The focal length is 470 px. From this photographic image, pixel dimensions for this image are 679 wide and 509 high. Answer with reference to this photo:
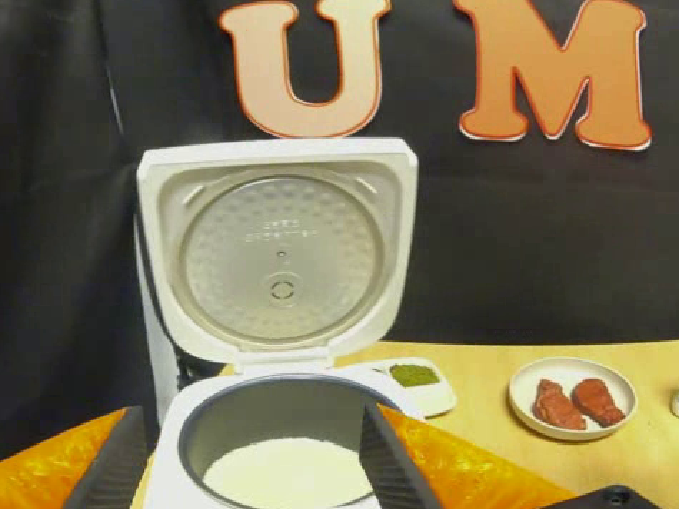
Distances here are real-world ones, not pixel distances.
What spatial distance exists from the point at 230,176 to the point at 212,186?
0.019m

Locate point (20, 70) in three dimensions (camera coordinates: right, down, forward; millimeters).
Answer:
(-554, -377, 606)

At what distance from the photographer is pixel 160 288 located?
410 millimetres

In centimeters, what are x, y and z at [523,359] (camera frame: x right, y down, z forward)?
(34.5, 21.6, 77.3)

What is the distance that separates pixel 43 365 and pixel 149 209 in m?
0.615

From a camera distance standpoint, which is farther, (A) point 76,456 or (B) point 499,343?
(B) point 499,343

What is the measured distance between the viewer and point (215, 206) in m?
0.389

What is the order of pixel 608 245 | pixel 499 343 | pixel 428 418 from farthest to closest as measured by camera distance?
pixel 499 343 → pixel 608 245 → pixel 428 418

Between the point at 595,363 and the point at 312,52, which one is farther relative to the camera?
the point at 312,52

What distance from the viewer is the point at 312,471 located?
0.437 metres

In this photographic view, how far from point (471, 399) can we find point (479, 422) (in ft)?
0.204

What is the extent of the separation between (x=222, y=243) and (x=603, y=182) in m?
0.654

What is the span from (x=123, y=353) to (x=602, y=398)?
101.8 cm

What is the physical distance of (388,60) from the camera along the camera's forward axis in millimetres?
744

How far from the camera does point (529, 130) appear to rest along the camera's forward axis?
71.0 centimetres

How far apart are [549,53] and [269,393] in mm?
725

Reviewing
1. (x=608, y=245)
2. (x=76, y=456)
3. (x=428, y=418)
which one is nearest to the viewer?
(x=76, y=456)

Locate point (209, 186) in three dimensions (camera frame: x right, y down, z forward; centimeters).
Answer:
(-11.1, -6.7, 37.7)

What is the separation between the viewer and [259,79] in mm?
836

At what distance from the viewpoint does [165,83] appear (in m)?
0.883

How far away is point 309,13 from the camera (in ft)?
2.465

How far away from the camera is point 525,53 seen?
26.18 inches

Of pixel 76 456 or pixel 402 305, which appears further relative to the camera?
pixel 402 305
